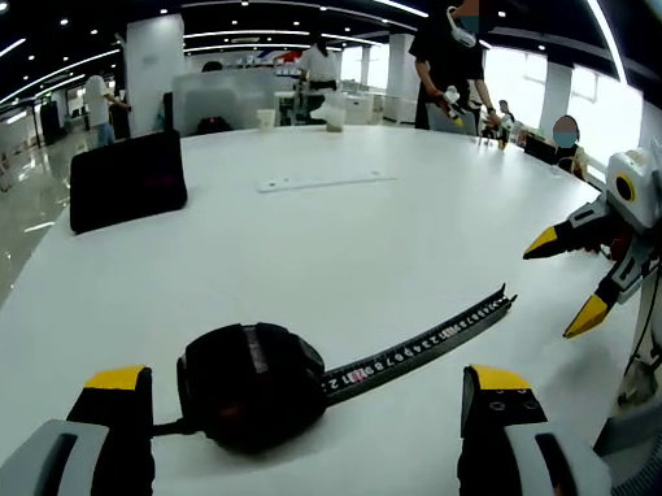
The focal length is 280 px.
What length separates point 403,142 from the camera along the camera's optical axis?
3.142 ft

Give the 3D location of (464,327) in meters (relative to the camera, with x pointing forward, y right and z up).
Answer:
(0.241, 0.132, -0.079)

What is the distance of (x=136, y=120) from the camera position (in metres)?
3.511

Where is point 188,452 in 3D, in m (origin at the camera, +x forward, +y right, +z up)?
(0.138, -0.100, -0.150)

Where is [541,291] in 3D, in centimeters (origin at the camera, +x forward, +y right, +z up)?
(30.8, 30.6, -6.4)

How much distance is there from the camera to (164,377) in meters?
0.186

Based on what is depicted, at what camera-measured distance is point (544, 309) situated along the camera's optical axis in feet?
0.911

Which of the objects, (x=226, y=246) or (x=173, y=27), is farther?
(x=173, y=27)

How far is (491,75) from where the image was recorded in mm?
4270

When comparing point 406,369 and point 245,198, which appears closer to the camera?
point 406,369

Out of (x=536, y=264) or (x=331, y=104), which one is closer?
(x=536, y=264)

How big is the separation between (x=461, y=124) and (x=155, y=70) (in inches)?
192.28

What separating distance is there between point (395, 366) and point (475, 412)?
0.144 metres

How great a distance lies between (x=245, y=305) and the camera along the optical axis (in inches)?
10.47

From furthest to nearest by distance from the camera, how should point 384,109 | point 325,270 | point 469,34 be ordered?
point 384,109
point 469,34
point 325,270

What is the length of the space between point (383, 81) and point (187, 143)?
19.961 ft

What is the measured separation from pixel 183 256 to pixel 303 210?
200 millimetres

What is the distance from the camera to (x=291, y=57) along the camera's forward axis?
509.5cm

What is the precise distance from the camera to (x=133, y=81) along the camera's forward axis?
3.149 meters

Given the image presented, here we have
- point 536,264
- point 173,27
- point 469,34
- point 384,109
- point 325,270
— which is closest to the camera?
point 325,270

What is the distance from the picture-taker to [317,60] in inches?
96.35

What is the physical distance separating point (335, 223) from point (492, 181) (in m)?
0.583

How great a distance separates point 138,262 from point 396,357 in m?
0.332
